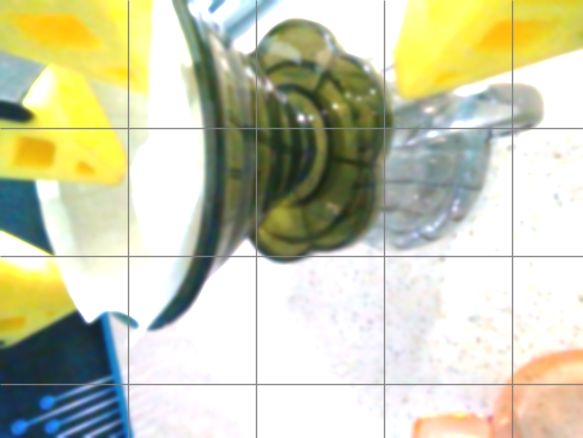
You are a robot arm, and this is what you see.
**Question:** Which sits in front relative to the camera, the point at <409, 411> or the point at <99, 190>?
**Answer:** The point at <99, 190>.

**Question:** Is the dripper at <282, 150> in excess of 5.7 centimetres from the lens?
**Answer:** Yes.

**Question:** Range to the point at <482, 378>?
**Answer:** About 22.6 centimetres.

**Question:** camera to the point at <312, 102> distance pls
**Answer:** About 15.5 centimetres.

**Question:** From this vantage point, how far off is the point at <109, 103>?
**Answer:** About 14.3 centimetres.

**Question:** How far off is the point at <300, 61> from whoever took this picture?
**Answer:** About 15.5 centimetres.

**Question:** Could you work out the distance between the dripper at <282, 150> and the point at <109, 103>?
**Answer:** About 6.5 centimetres.

